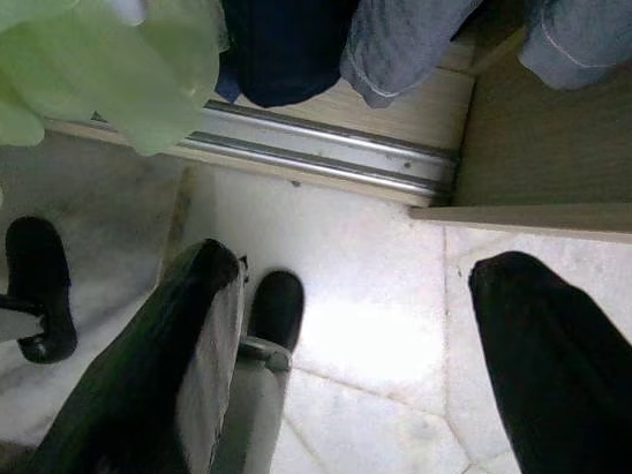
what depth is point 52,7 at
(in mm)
204
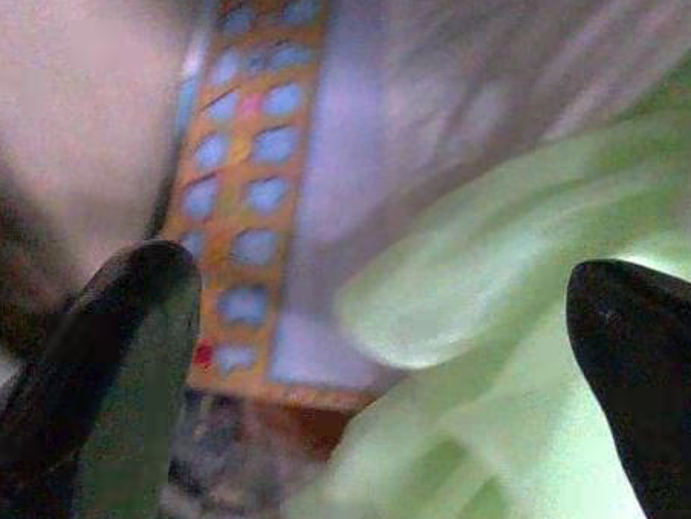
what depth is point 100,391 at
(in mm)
64
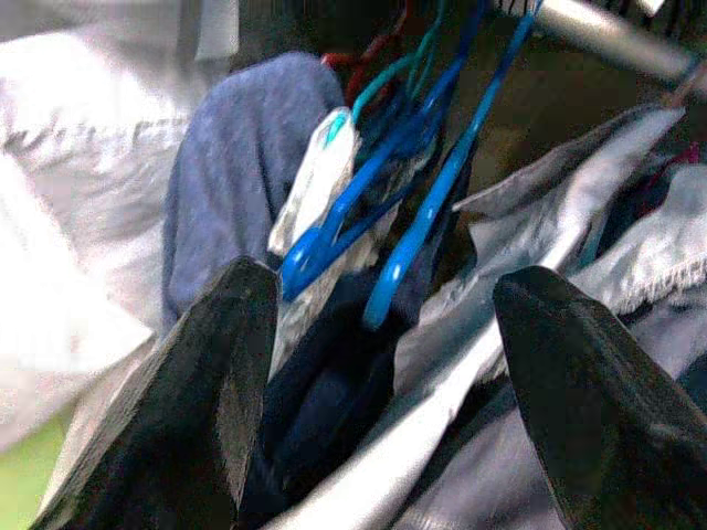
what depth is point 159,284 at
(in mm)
309
